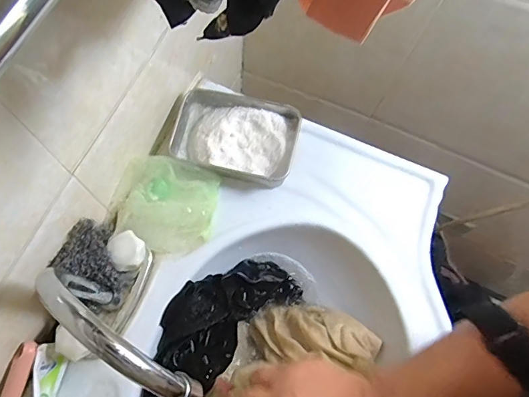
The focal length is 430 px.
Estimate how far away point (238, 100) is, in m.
0.522
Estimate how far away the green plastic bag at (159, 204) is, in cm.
51.5
